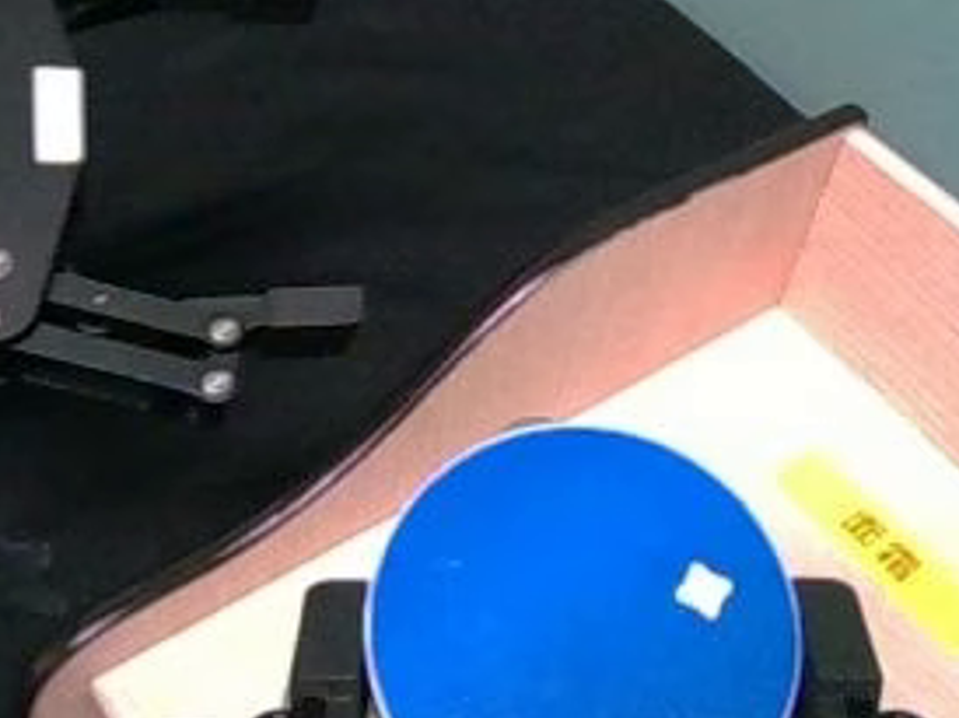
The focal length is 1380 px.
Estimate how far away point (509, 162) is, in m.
0.482
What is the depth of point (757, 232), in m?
0.292
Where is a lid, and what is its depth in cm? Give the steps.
Location: (575, 625)
Edge pixels: (365, 640), (799, 640)
Size in pixels = 799 - 365 = 434 px
Real size: about 4.6 cm
Depth = focal length * real size / size in pixels = 1380 * 4.6 / 434 = 14.6 cm
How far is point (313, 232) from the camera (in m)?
0.442
